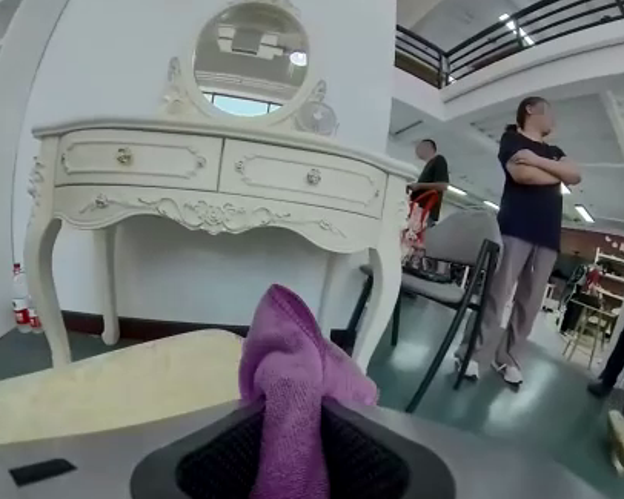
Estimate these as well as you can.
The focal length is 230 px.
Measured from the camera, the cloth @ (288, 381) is 9.3 centimetres away.
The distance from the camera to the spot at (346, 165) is 53.8 centimetres.
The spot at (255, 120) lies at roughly 84.7 centimetres from the camera.
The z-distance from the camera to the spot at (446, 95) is 283.2 centimetres.
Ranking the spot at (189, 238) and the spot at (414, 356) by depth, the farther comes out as the spot at (414, 356).
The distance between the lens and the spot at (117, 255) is 75.4 centimetres.
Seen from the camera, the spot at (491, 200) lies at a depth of 456.7 centimetres.
